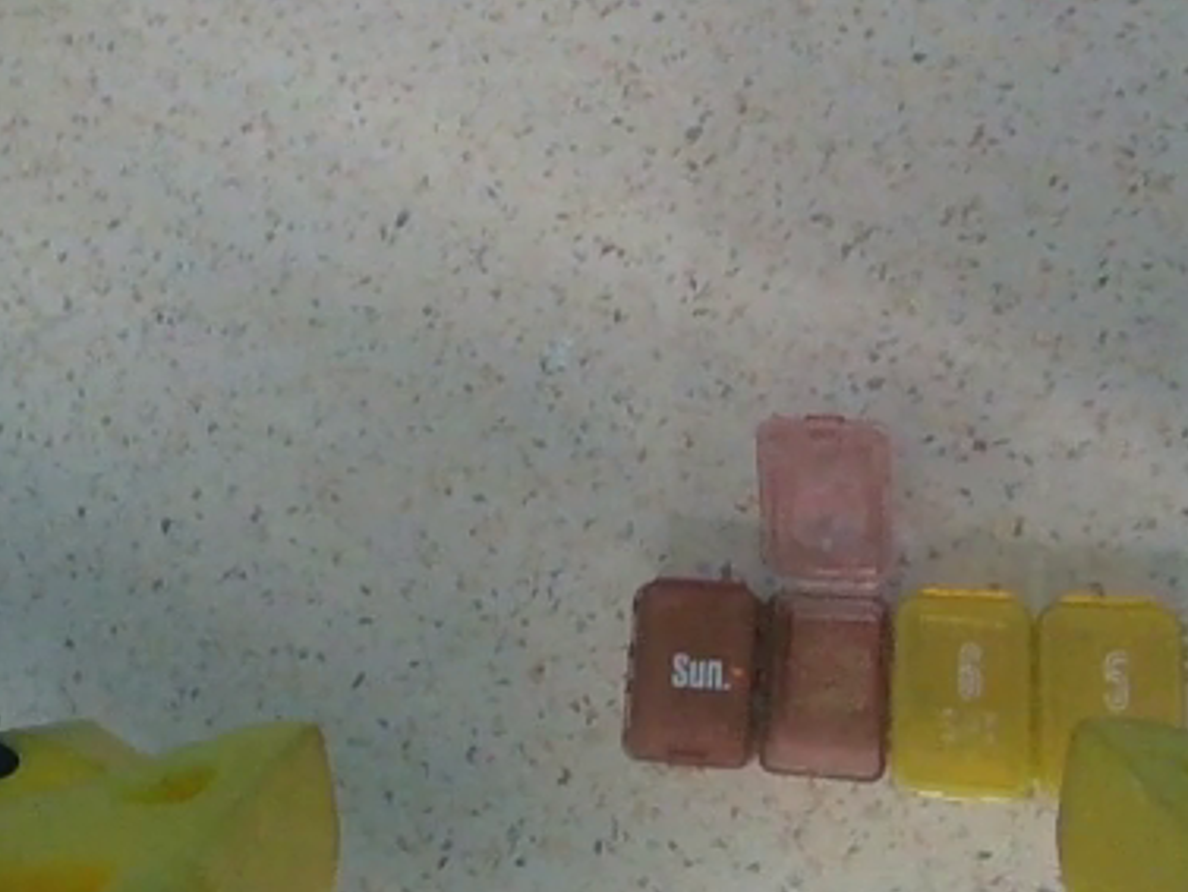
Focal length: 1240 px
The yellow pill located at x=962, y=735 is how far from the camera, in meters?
Roughly 0.250 m from the viewpoint.

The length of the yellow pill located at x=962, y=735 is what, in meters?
It measures roughly 0.041 m.

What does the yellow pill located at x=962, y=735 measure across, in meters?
0.027 m

